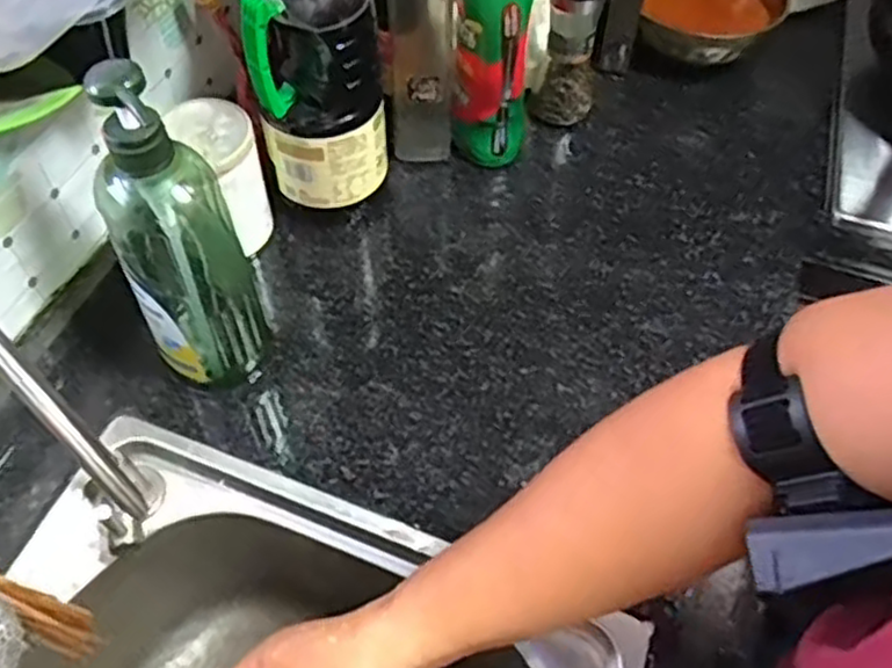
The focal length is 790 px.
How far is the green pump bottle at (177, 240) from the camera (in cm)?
52.8
